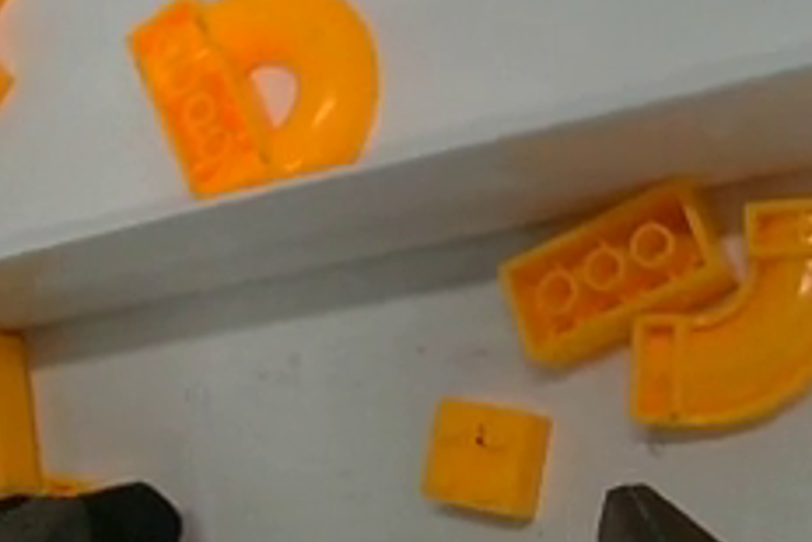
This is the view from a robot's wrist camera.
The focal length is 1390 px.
The span of the small orange square at pixel (484, 456) from edge to edge is 0.018 metres.
The distance from the camera to the orange brick at pixel (614, 274) is 0.207 metres.
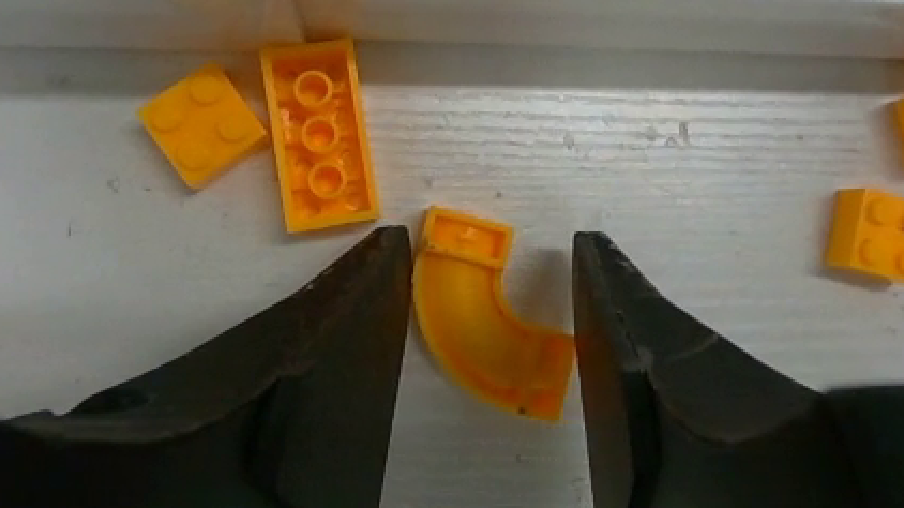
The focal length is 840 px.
The span of the orange brick at pixel (322, 131) from edge to edge is 0.016 metres.
The distance from the camera to the small square at pixel (202, 123) is 0.143 metres.
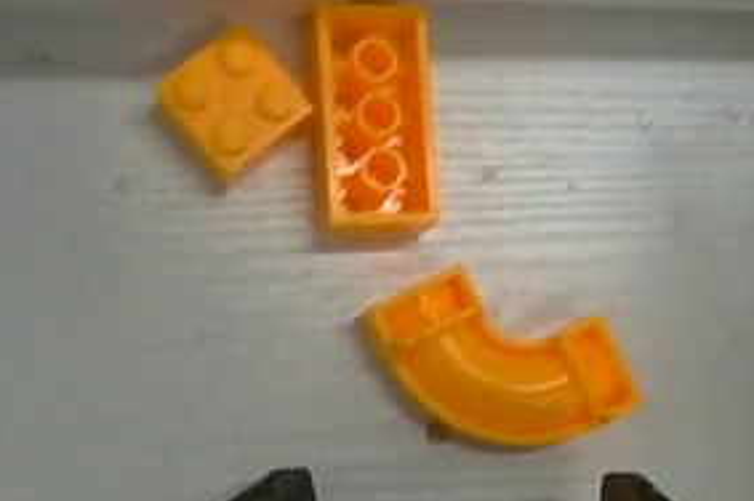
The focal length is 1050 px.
The span of the long brick at pixel (377, 113) from edge to edge is 0.017 metres.
The distance from the camera to the small square at pixel (233, 97) is 0.146 metres.
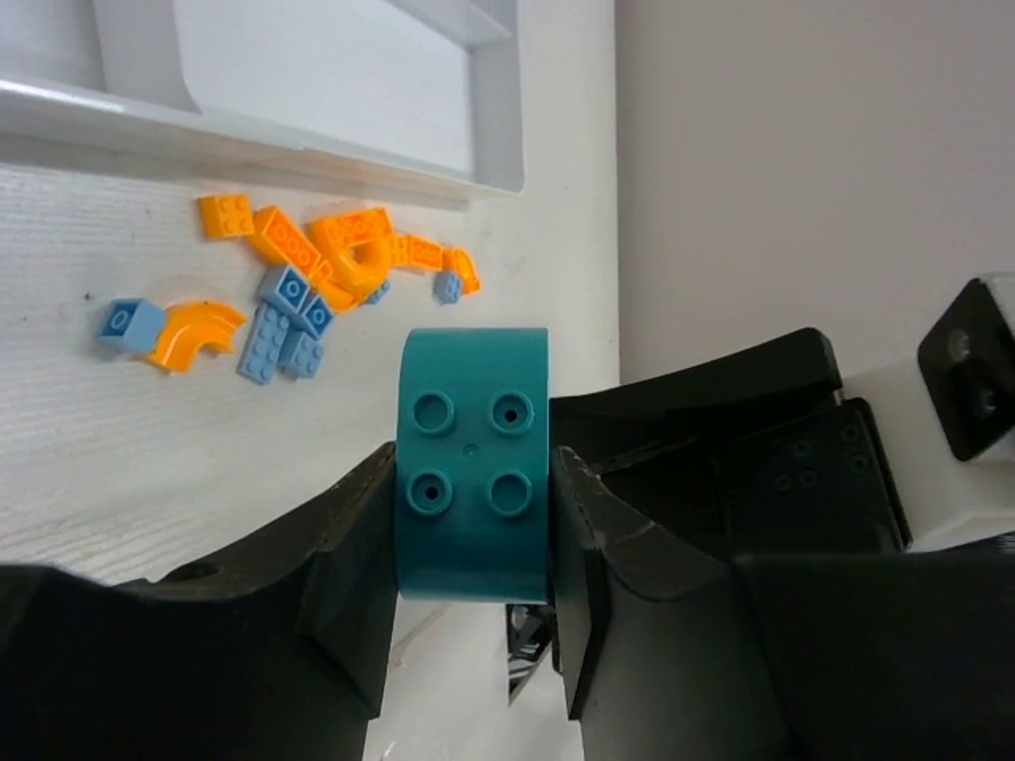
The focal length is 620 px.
The span of the teal lego at pixel (471, 460) from edge to edge is 0.031 metres.
The distance from the camera to the teal lego at pixel (471, 460) is 0.128 metres.
